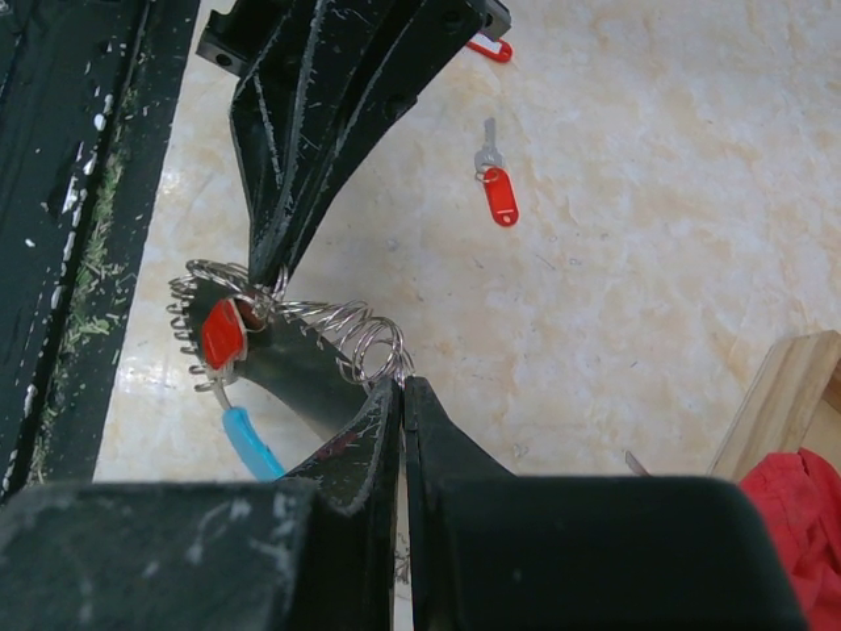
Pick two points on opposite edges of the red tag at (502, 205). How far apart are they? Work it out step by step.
Real span: about 5.0 cm
Edge pixels: (492, 167), (508, 226)
Apparent span = sqrt((508 - 492)^2 + (226 - 167)^2) = 61 px
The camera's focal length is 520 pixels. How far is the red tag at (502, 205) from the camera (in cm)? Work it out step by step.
Depth = focal length * real span / apparent span = 520 * 5.0 / 61 = 42.6 cm
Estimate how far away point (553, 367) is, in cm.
38.0
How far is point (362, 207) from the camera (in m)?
0.377
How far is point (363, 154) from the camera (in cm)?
18.4
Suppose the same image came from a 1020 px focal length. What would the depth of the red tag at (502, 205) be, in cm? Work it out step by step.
Depth = focal length * real span / apparent span = 1020 * 5.0 / 61 = 83.6 cm
